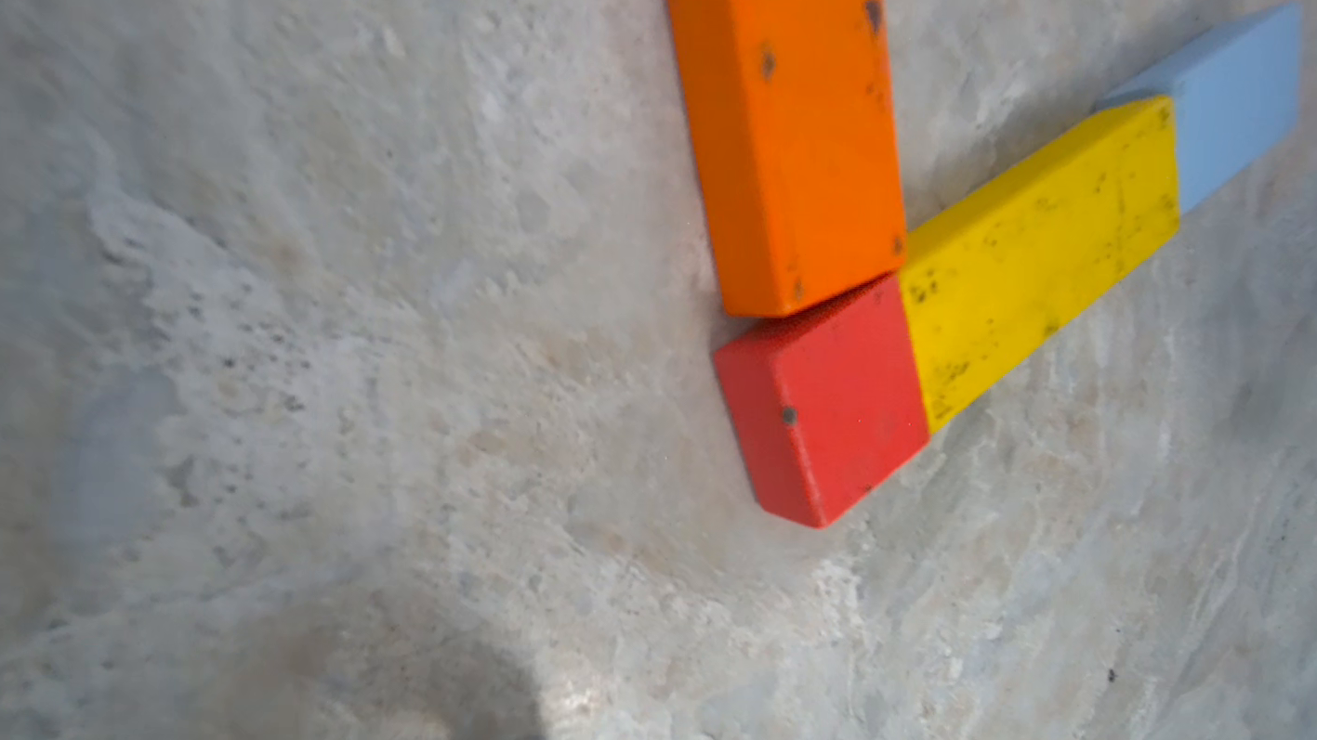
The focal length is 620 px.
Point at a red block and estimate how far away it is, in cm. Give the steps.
Location: (822, 398)
Opposite edges: (738, 438), (918, 381)
Size in the image = √((918 - 738)² + (438 - 381)²) = 189 px
True size ≈ 3.3 cm
Depth = focal length × true size / size in the image = 620 × 3.3 / 189 = 10.8 cm
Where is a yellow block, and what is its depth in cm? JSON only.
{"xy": [1041, 258], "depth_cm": 12.0}
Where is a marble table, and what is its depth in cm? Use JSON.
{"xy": [179, 354], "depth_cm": 7.3}
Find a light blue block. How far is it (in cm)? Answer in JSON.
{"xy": [1233, 104], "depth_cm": 14.5}
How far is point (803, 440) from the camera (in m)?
0.099
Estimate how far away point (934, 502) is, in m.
0.141
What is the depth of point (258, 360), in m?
0.077
